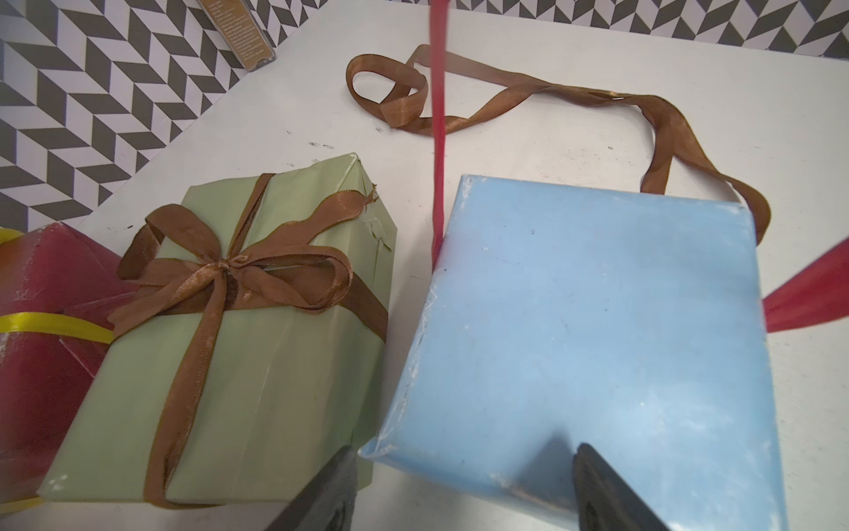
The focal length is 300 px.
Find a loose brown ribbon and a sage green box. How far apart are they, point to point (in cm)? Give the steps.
Loose brown ribbon: at (401, 107), depth ≈ 29.6 cm
Sage green box: at (257, 344), depth ≈ 14.3 cm
Offset in the image plane ≈ 19.5 cm
Depth offset = 29.6 - 14.3 = 15.3 cm
Straight-line distance = √(offset in the image plane² + depth offset²) = √(19.5² + 15.3²) = 24.8 cm
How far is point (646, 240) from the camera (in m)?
0.13
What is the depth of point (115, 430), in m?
0.14
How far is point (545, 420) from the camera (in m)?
0.10
